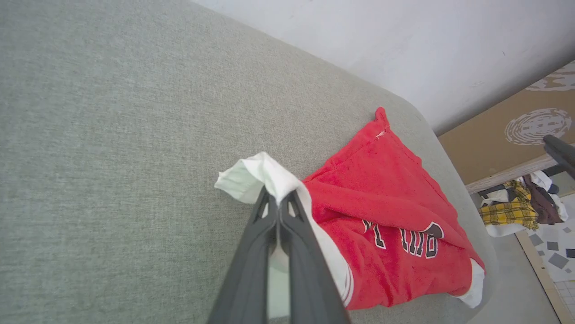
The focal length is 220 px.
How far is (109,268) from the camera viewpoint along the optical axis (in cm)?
12.2

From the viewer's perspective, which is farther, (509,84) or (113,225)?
(509,84)

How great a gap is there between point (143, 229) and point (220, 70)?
174 millimetres

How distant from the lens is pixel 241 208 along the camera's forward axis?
0.176 m

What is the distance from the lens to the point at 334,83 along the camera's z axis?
1.199 feet

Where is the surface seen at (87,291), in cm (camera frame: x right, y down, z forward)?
(-10.6, 7.3, 11.4)

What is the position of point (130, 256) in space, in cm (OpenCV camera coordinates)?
(-9.2, 6.0, 12.9)

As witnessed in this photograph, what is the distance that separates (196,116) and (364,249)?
0.617ft

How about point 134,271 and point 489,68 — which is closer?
point 134,271

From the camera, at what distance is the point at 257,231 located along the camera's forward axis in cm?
7.3

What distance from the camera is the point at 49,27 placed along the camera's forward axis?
0.555ft

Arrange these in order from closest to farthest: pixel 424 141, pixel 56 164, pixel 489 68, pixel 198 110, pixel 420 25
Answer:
1. pixel 56 164
2. pixel 198 110
3. pixel 424 141
4. pixel 420 25
5. pixel 489 68

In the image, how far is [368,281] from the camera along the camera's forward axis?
185mm

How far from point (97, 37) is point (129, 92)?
6.8 cm

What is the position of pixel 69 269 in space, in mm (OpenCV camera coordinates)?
(-116, 61, 113)

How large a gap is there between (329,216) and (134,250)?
14.9 centimetres

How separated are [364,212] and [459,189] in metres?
0.339

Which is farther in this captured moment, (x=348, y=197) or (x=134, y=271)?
(x=348, y=197)

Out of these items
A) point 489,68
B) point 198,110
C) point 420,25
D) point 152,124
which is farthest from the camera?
point 489,68

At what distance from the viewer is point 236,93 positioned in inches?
9.16

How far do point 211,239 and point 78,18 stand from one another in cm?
22.9

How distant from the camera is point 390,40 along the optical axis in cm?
58.9

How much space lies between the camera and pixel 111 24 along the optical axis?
0.667 ft
